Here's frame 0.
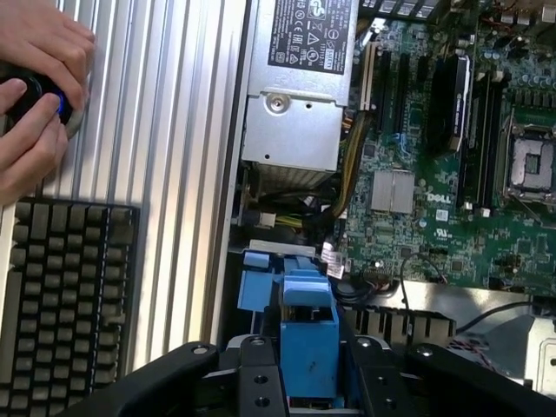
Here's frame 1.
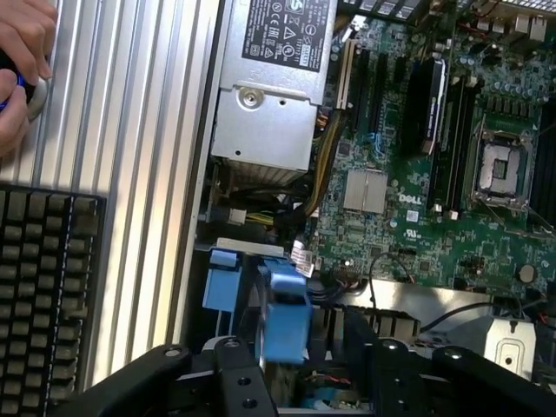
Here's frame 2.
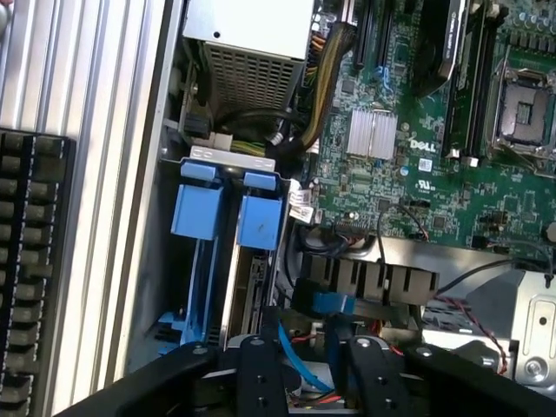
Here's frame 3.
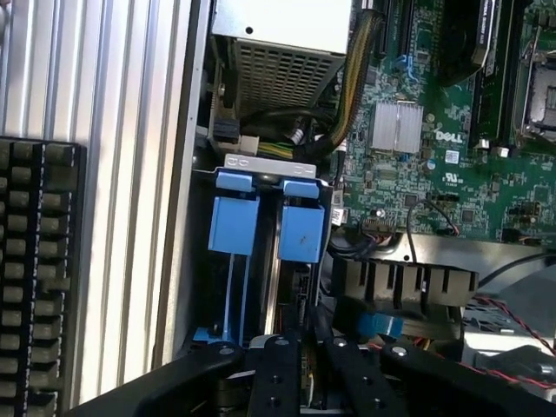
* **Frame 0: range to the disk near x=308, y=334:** 4.9 inches
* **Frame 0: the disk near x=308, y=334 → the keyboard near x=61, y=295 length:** 13.0 inches
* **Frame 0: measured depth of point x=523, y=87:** 14.9 inches
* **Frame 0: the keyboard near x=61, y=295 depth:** 13.9 inches
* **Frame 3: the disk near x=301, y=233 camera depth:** 6.6 inches
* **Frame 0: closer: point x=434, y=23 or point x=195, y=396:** point x=195, y=396
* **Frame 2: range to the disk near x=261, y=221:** 7.2 inches
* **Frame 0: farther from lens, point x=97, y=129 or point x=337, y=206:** point x=97, y=129
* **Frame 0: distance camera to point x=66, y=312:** 13.7 inches
